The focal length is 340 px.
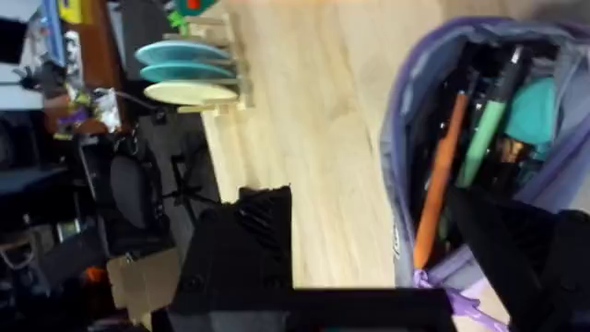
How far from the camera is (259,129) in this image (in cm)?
46.3

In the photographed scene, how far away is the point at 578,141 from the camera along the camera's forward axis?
0.617 feet

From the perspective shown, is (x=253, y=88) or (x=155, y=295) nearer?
(x=253, y=88)

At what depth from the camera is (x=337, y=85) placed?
0.352 metres

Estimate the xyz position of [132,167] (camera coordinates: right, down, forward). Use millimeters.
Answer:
(-962, -12, 2016)

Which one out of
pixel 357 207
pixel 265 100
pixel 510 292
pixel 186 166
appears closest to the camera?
pixel 510 292

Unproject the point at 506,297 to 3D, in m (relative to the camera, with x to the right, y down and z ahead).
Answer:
(0.081, 0.048, 0.127)

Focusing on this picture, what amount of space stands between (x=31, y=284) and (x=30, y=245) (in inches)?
13.84

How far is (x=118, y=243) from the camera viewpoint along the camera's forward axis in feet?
6.169

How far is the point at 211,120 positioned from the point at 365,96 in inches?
11.79

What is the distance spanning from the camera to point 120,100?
3.925 feet

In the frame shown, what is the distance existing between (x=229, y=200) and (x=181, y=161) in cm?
218.0

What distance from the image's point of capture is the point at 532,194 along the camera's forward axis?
209 mm

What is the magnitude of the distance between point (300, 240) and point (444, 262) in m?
0.243

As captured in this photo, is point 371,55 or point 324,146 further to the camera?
point 324,146

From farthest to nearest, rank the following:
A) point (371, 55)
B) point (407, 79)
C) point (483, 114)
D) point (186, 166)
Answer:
point (186, 166) > point (371, 55) > point (483, 114) > point (407, 79)

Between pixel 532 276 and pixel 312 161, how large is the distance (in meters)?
0.296

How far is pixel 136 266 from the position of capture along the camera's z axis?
2837 mm

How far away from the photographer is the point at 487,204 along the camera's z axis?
0.498 ft

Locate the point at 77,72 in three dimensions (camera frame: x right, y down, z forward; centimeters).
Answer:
(-94.3, -42.6, 147.5)

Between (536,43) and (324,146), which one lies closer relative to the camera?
(536,43)

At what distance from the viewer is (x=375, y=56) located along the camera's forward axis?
31.4 cm

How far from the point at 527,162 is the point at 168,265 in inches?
124.53
